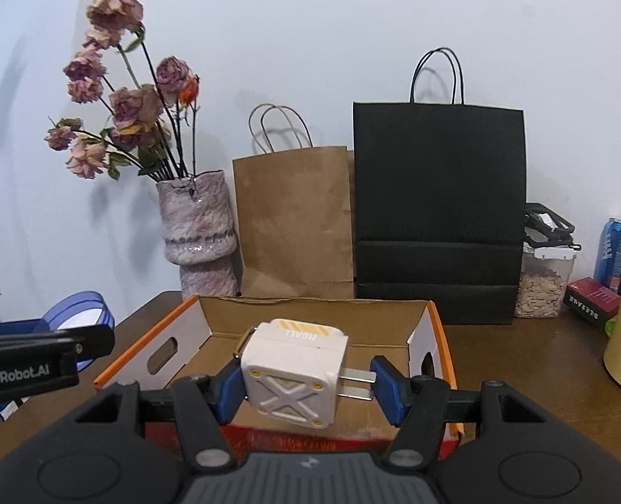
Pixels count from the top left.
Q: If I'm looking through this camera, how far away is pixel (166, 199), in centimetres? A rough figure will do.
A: Close to 50cm.
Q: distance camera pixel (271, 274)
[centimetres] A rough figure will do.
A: 56cm or so.
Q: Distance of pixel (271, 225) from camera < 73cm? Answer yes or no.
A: Yes.
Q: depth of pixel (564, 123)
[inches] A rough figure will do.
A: Close to 17in.
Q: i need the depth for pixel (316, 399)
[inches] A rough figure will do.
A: 5in, roughly.
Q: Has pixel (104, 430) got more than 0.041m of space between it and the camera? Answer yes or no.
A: Yes.
